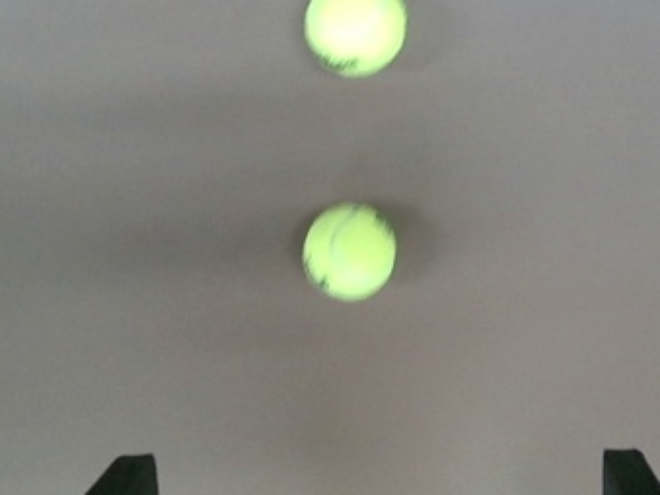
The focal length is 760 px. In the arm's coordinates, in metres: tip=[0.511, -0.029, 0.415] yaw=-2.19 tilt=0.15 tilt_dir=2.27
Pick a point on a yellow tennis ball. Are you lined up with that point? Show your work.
Yellow tennis ball: pixel (351, 240)
Spot straight below the gripper: (432, 123)
Gap right in the image: about -0.058 m
Gap up in the image: about -0.076 m
Image right, in the arm's axes = (cos(yaw), sin(yaw)) = (cos(-2.19), sin(-2.19)) = (-0.580, -0.814)
Image up, in the arm's axes = (-sin(yaw), cos(yaw)) = (0.814, -0.580)
Move = gap right * image right + gap up * image up = -0.058 * (-0.580, -0.814) + (-0.076) * (0.814, -0.580) = (-0.028, 0.091) m
New position = tip + move = (0.511, -0.029) + (-0.028, 0.091) = (0.483, 0.062) m
Distance to move = sqrt((-0.028)^2 + 0.091^2) = 0.095 m
Lined up (within 0.02 m)? 0.095 >= 0.02, so no
